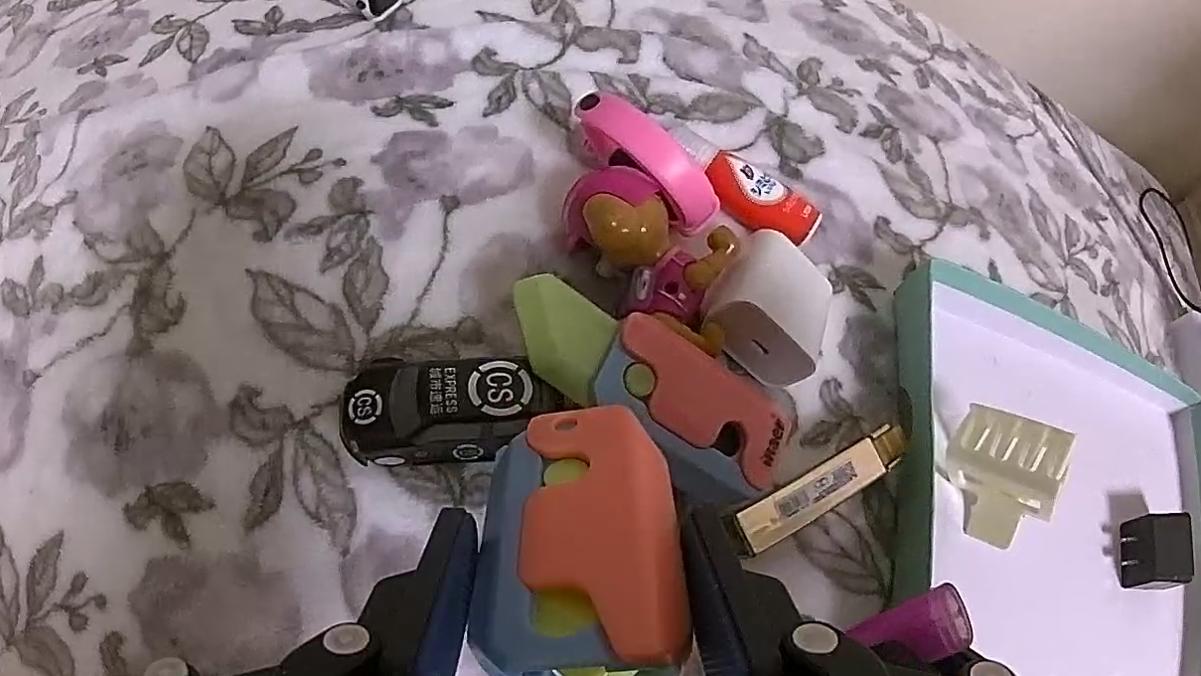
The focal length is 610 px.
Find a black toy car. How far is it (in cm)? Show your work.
Pixel: (445, 410)
Edge pixels: (453, 360), (453, 461)
Size in pixels = 461 - 360 = 101 px
Physical size ≈ 3.2 cm
Depth = focal length × physical size / size in pixels = 610 × 3.2 / 101 = 19.3 cm
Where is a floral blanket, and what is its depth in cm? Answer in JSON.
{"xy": [97, 253], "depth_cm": 20.2}
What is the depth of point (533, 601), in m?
0.105
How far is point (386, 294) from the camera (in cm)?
21.6
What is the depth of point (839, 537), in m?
0.209
